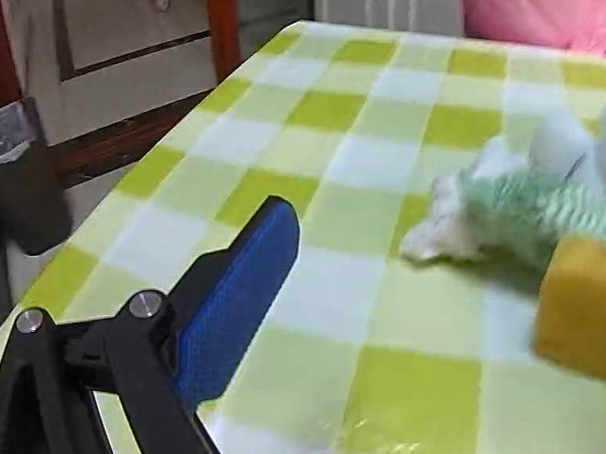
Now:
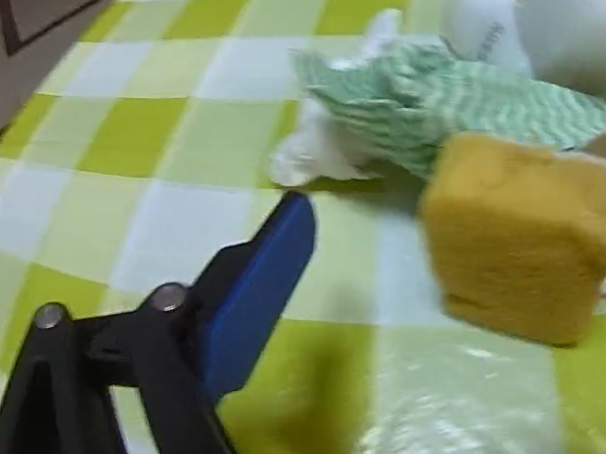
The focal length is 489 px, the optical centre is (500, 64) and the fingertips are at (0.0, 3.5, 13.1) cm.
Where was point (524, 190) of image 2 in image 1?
out of view
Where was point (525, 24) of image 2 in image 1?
[603, 160]
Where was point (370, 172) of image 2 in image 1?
[483, 255]
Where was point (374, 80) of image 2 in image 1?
[511, 192]
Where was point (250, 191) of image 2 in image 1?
[382, 259]
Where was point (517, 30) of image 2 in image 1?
[595, 161]
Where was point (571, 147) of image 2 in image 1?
out of view
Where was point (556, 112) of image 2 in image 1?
out of view
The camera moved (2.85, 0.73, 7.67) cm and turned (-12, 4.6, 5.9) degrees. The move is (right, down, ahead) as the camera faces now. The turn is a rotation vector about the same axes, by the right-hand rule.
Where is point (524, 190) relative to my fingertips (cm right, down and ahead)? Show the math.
Same point in image 1: out of view, so can't triangulate
Depth ≈ 11.0 cm
Right of the camera = (x - centre x) · depth / focal length = (524 - 500) · 11.0 / 489 = 0.5 cm
Down from the camera = (y - centre y) · depth / focal length = (190 - 64) · 11.0 / 489 = 2.8 cm
From the fingertips = (right, down, depth) - fingertips = (0.5, 2.8, 11.0) - (0.0, 3.5, 13.1) = (0.5, -0.7, -2.1) cm
If I closed now, would that point be between the fingertips? maybe
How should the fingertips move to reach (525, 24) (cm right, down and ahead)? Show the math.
Same point in image 1: (603, 160)
Lens distortion: too large to triangulate
Depth ≈ 18.7 cm
Right of the camera = (x - centre x) · depth / focal length = (525 - 500) · 18.7 / 489 = 1.0 cm
Down from the camera = (y - centre y) · depth / focal length = (24 - 64) · 18.7 / 489 = -1.5 cm
From the fingertips = (right, down, depth) - fingertips = (1.0, -1.5, 18.7) - (0.0, 3.5, 13.1) = (1.0, -5.0, 5.6) cm
If I closed now, would that point be between the fingertips? no
